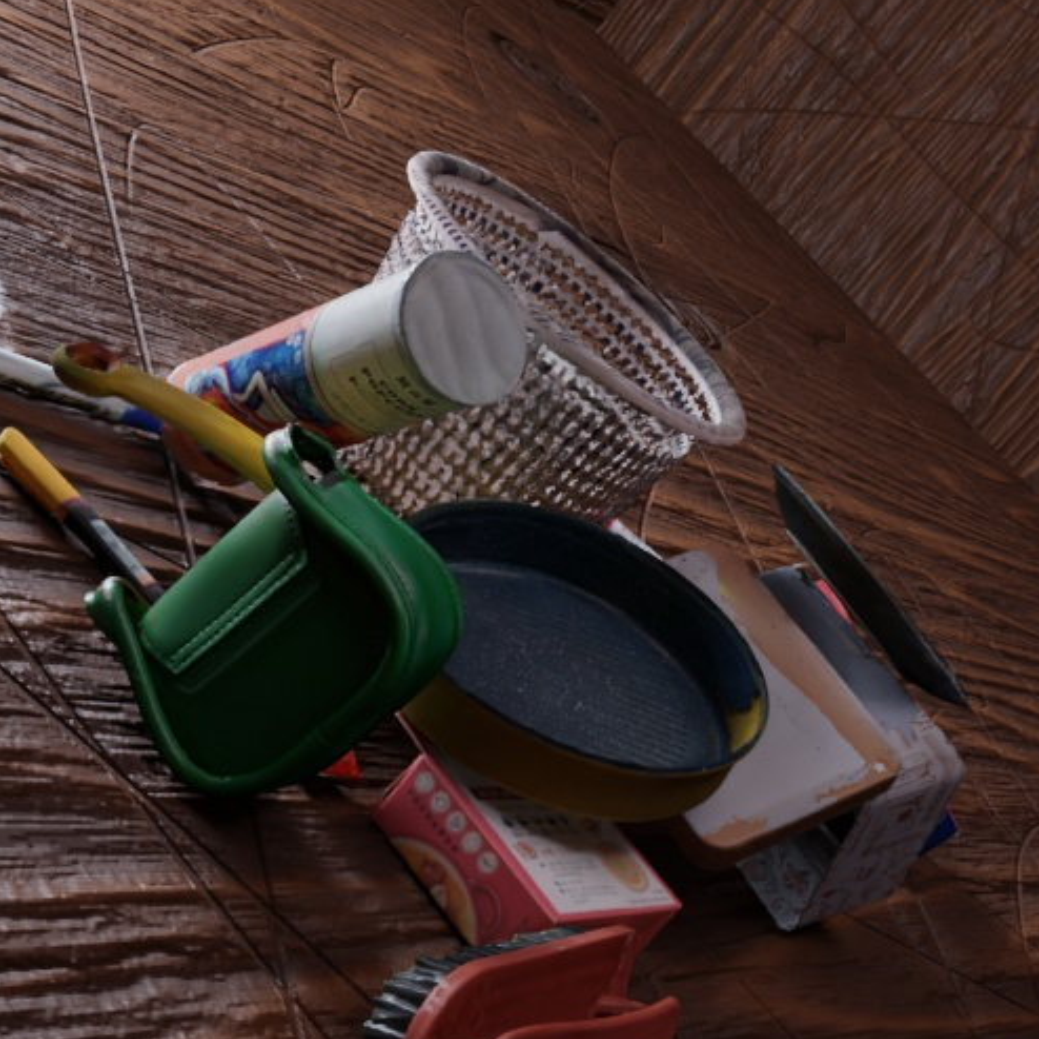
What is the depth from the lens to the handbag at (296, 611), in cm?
78.7
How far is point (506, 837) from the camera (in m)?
0.873
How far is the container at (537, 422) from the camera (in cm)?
120.8
